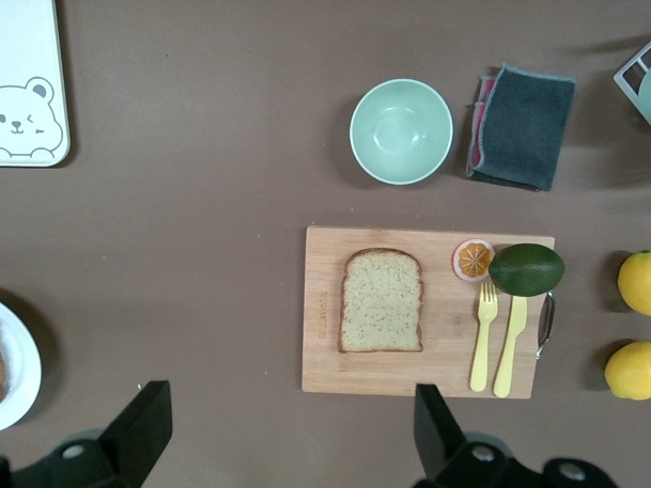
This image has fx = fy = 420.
I need to know: is the spot at pixel (480, 22) nearer the camera than the spot at pixel (618, 407) is? (Y/N)
Y
I need to know: is the spot at pixel (62, 469) nearer the camera than the spot at pixel (532, 26) is? (Y/N)
Y
Report the depth value at the spot at pixel (106, 2). Answer in a sentence.
The range from the camera to the spot at pixel (106, 2) is 20.0 inches.
Say the depth of the spot at pixel (560, 205). Answer in a sentence.
The spot at pixel (560, 205) appears at a camera distance of 21.7 inches.
the depth at the spot at pixel (484, 30)? Answer in a sentence.
The camera sees the spot at pixel (484, 30) at a depth of 20.1 inches.
